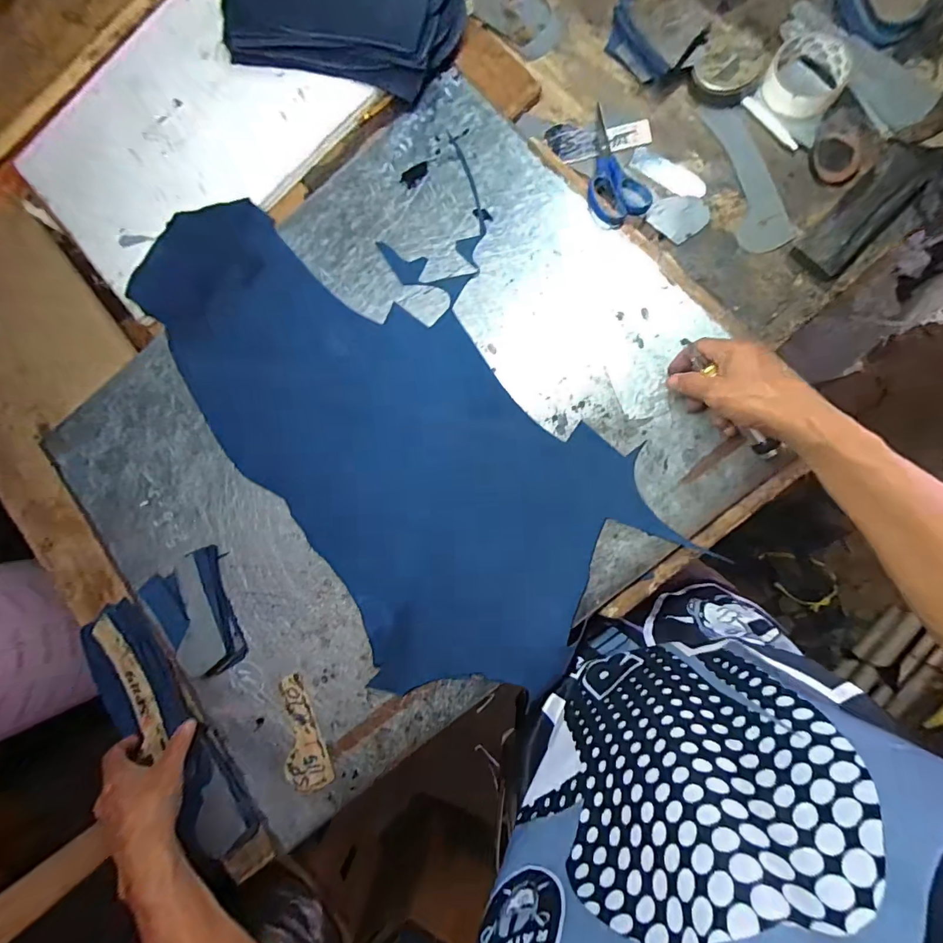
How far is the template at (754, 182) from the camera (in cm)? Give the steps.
Endpoints: (723, 108), (771, 252)
True size ≈ 17.8 cm
Size in pixels = sqrt((771 - 723)^2 + (252 - 108)^2) = 152 px
Focal length ≈ 430 px
Distance from the camera = focal length * true size / size in pixels = 430 * 17.8 / 152 = 50.4 cm
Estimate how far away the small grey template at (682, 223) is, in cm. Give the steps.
Endpoints: (645, 219), (710, 219)
True size ≈ 7.8 cm
Size in pixels = 710 - 645 = 65 px
Distance from the camera = focal length * true size / size in pixels = 430 * 7.8 / 65 = 51.6 cm
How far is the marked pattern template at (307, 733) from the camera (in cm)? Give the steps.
Endpoints: (282, 679), (319, 790)
True size ≈ 13.9 cm
Size in pixels = sqrt((319 - 282)^2 + (790 - 679)^2) = 117 px
Distance from the camera = focal length * true size / size in pixels = 430 * 13.9 / 117 = 51.1 cm
